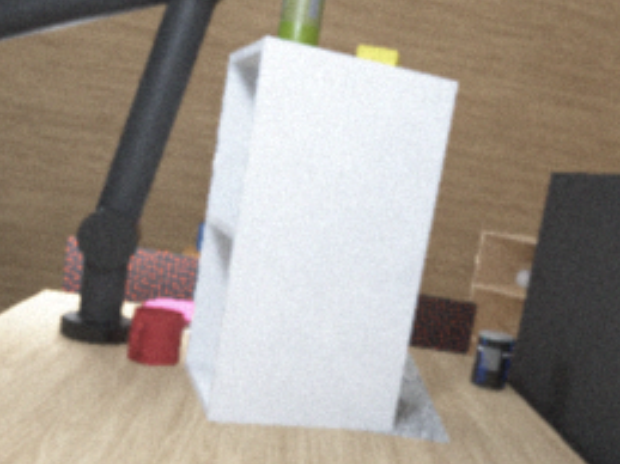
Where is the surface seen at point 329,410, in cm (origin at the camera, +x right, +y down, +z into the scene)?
(2.9, 26.5, 115.2)

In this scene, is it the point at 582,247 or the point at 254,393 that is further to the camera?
the point at 582,247

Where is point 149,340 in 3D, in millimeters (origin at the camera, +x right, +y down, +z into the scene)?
(-266, 185, 1337)

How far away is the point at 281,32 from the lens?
1.162 metres

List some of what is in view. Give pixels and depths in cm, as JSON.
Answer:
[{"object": "can", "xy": [491, 362], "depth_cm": 152.5}, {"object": "mug", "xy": [156, 336], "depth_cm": 133.7}]

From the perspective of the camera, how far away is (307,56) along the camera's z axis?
1.081 meters

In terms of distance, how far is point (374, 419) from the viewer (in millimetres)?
1174

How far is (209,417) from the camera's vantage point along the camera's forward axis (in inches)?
43.52

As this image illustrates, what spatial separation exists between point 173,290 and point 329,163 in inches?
38.96

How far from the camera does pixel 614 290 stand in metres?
1.362

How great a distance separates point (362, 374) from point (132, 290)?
98.1 cm

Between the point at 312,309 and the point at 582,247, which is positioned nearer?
the point at 312,309

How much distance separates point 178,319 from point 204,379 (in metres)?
0.138

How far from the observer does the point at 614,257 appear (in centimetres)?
138.9

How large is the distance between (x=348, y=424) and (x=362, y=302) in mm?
187

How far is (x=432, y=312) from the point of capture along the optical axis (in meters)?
2.013

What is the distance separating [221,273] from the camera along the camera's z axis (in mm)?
1348
